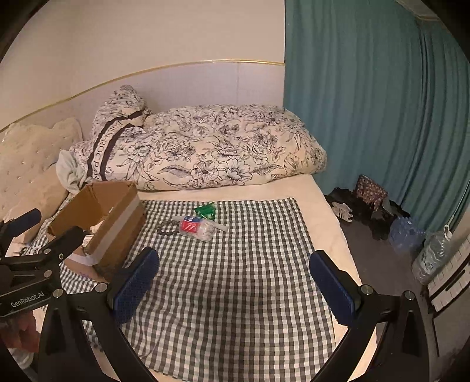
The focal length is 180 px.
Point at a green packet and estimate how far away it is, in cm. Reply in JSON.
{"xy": [206, 211], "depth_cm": 55.9}
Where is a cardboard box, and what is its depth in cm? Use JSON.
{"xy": [113, 246], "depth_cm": 36.4}
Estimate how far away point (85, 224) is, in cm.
47.2
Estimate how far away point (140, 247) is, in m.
0.469
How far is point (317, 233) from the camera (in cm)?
49.1
